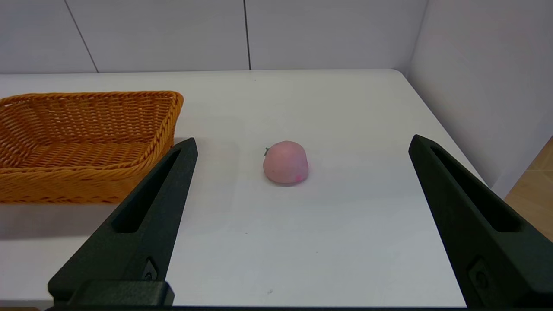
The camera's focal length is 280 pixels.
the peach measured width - 5.5 cm.
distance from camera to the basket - 44.8 cm.
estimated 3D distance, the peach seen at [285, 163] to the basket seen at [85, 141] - 34.0 cm.
